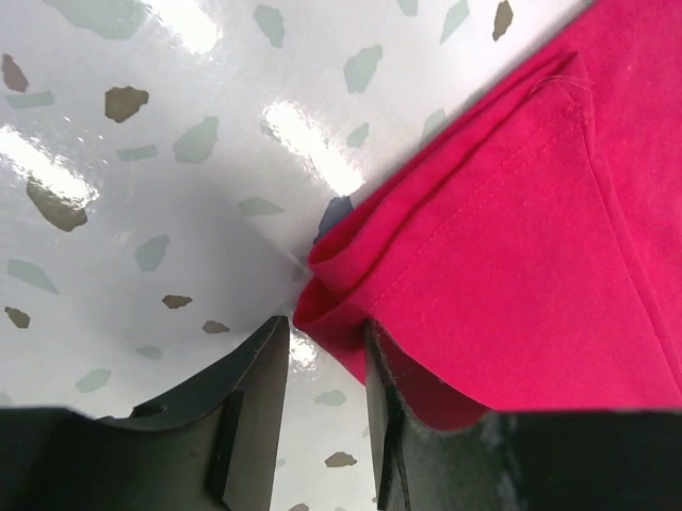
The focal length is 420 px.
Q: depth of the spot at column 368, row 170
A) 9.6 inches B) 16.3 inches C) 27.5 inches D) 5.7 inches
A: D
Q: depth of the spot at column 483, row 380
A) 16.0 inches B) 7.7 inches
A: B
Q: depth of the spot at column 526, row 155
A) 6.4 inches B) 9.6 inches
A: A
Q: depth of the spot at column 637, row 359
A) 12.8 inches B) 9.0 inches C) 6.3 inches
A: B
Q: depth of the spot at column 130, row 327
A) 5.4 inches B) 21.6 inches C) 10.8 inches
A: A
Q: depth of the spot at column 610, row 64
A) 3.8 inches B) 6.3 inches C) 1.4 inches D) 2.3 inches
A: B
